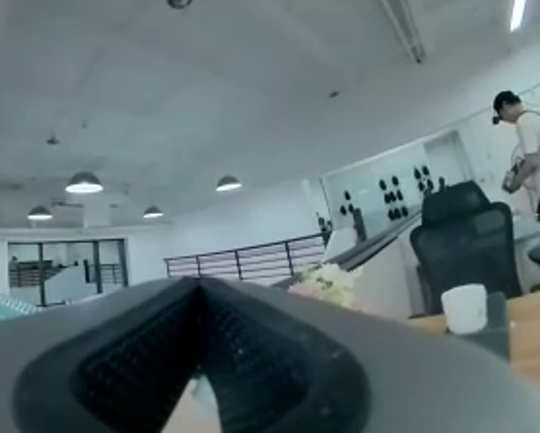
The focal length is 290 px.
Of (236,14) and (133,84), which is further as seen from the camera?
(133,84)

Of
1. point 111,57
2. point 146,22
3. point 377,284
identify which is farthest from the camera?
point 111,57

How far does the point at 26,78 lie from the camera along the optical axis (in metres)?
2.603

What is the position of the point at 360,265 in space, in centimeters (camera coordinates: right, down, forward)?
(29.5, 16.3, 100.3)

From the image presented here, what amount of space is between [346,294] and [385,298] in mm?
809

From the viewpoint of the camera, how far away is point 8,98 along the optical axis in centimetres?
280.2

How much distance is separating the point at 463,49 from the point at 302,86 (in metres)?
2.953

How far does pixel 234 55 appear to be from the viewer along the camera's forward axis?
11.571ft

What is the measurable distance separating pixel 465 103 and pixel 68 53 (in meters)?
6.112

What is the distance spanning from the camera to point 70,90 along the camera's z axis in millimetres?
3148

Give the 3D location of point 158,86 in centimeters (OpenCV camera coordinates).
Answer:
(-160.1, -186.5, 373.3)

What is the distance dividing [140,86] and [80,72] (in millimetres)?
906

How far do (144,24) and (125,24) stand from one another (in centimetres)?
22.0

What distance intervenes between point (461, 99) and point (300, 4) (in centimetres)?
342.8

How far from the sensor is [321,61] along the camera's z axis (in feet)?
13.803

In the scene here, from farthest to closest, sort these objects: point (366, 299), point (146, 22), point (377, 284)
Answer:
1. point (146, 22)
2. point (377, 284)
3. point (366, 299)

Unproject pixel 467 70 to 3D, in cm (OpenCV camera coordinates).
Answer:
(351.3, -221.7, 434.2)

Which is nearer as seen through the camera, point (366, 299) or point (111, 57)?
point (366, 299)

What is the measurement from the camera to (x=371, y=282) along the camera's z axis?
1.079 m

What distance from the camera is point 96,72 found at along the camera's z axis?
2.995m

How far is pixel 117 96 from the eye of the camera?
3.635 metres

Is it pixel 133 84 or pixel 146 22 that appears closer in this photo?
pixel 146 22

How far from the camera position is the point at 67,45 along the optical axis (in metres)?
2.378
